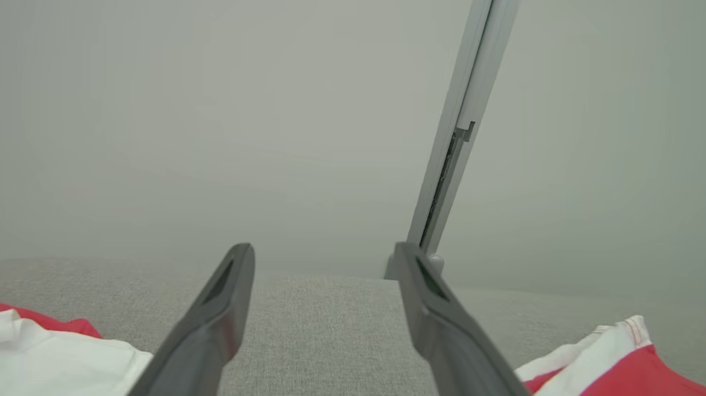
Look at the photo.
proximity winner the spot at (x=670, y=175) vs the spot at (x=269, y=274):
The spot at (x=269, y=274)
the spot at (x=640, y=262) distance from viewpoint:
77.7 cm
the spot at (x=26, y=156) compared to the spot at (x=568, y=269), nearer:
The spot at (x=26, y=156)
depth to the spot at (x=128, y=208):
62.8 cm
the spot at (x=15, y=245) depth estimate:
63.0 cm
